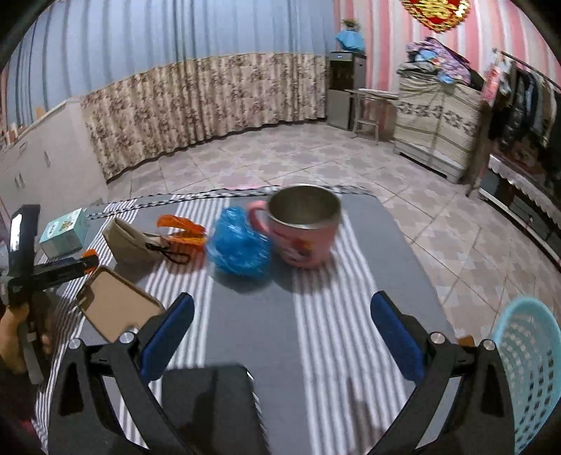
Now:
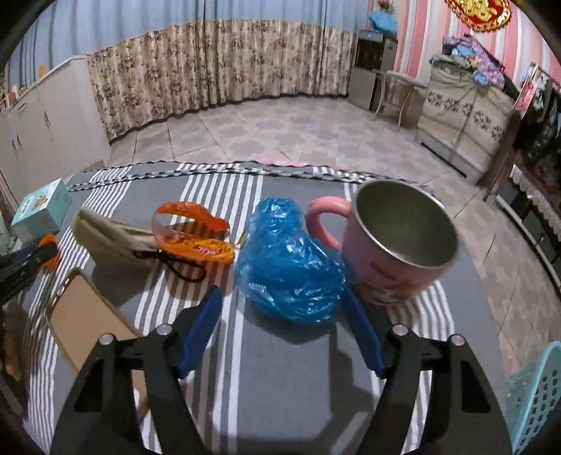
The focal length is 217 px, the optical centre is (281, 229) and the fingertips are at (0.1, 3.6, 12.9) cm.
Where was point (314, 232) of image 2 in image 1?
[253, 224]
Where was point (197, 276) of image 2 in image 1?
[185, 260]
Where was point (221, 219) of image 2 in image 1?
[200, 226]
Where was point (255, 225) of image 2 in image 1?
[218, 223]
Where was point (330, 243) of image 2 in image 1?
[263, 229]
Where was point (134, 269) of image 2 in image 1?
[145, 262]
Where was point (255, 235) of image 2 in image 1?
[215, 227]
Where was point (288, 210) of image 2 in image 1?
[237, 212]
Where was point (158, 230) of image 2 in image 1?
[161, 235]
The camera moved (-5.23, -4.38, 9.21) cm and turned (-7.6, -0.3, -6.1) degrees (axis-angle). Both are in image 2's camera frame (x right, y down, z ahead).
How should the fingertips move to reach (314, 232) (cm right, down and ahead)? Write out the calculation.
Match in image 1: (253, 224)
Lens distortion: small
With the camera's turn undone = (253, 224) rotated by (7.6, 0.3, 6.1) degrees = (256, 192)
Shift in x = 256 - 314 = -58 px
Pixels from centre = 256 - 281 = -25 px
Depth = (focal length * move right - pixels from centre * move ahead) / shift = (217 * (-5.23) - (-25) * 9.21) / (-58) = (-1134.91 - (-230.25)) / (-58) = -904.66 / (-58) = 15.6 cm
Right of the camera = (x - centre x) * depth / focal length = (314 - 281) * 15.6 / 217 = 2.4 cm
Down from the camera = (y - centre y) * depth / focal length = (232 - 229) * 15.6 / 217 = 0.2 cm
Offset = (right, down, depth) - fingertips = (2.4, 0.2, 15.6) - (0.1, 3.6, 12.9) = (2.3, -3.4, 2.7) cm
Would the fingertips close on that exact spot? no
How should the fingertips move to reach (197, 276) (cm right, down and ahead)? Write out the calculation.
Match in image 1: (185, 260)
Lens distortion: small
With the camera's turn undone = (185, 260) rotated by (7.6, 0.3, 6.1) degrees = (186, 221)
Shift in y = 221 - 276 = -55 px
Pixels from centre = 221 - 229 = -8 px
Depth = (focal length * move down - pixels from centre * move ahead) / shift = (217 * (-4.38) - (-8) * 9.21) / (-55) = (-950.46 - (-73.68)) / (-55) = -876.78 / (-55) = 15.9 cm
Right of the camera: about -6.6 cm
Down from the camera: about 3.7 cm
Offset = (right, down, depth) - fingertips = (-6.6, 3.7, 15.9) - (0.1, 3.6, 12.9) = (-6.7, 0.1, 3.0) cm
Would the fingertips close on that exact spot? no
